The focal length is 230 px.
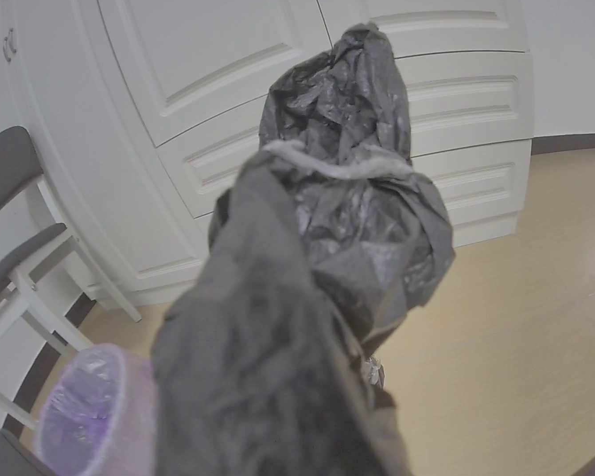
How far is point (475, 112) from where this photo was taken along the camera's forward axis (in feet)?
1.09

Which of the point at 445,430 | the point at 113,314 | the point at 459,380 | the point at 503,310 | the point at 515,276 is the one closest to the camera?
the point at 445,430

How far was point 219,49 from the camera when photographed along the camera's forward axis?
13.10 inches

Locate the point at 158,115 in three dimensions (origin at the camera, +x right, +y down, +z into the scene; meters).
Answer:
(-0.286, -0.252, 0.402)

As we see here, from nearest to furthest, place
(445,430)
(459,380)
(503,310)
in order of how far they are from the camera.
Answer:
1. (445,430)
2. (459,380)
3. (503,310)

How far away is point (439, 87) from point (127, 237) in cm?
83.8

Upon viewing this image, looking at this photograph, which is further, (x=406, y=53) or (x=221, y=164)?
(x=221, y=164)

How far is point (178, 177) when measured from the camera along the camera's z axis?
47.7 cm

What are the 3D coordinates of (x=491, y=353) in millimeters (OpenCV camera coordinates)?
(335, 197, 291)

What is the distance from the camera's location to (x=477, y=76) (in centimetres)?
29.6

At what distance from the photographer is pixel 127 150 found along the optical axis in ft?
1.47

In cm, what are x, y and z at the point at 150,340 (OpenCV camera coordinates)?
(-48.2, 32.4, 63.3)

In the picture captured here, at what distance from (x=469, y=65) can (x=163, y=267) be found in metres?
0.89

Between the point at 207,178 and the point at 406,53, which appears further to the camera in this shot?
the point at 207,178

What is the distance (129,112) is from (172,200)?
0.728ft

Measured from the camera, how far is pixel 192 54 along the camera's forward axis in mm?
338

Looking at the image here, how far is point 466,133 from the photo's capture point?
14.09 inches

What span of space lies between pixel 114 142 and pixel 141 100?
0.13 m

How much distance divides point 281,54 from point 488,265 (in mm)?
620

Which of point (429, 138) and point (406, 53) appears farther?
point (429, 138)

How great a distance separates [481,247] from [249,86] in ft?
2.11

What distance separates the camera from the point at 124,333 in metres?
0.69

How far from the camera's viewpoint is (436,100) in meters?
0.34
